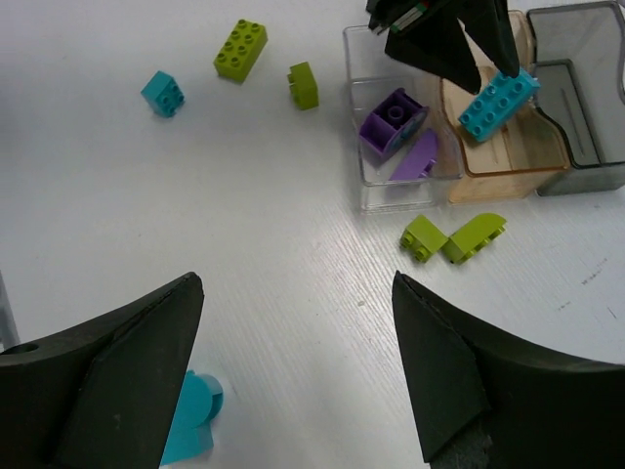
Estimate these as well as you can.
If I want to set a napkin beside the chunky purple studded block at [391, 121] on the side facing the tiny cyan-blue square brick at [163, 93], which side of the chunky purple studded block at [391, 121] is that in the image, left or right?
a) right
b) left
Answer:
b
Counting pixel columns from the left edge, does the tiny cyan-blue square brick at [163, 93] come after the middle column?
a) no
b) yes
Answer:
a
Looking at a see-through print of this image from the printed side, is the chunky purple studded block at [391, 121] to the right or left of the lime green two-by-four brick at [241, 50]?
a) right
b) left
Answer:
a
